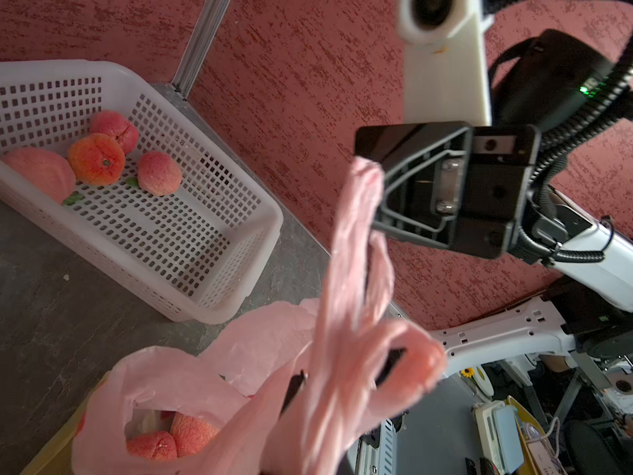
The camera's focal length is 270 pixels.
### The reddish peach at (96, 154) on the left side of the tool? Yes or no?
Yes.

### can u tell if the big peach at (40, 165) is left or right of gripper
Left.

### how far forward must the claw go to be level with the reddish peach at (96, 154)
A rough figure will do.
30cm.

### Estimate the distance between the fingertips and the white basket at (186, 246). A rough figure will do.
39cm.

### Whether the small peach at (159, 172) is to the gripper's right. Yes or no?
No.

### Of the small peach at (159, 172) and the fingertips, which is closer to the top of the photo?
The small peach at (159, 172).

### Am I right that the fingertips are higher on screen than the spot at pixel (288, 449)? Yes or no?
Yes.

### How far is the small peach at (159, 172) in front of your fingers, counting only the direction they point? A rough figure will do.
35cm.

